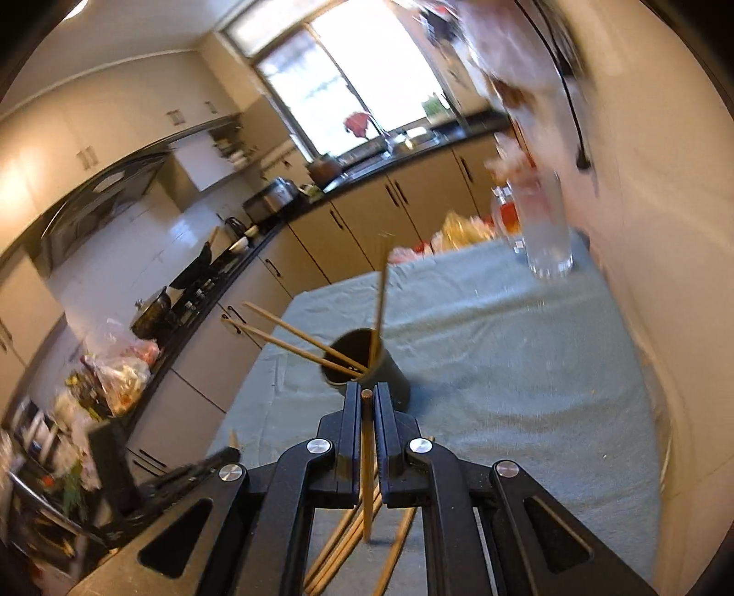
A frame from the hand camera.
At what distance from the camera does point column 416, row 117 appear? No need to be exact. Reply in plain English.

Point column 416, row 117 sits about 152 cm away.

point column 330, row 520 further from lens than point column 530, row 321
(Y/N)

N

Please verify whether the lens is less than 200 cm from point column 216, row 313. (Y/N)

Y

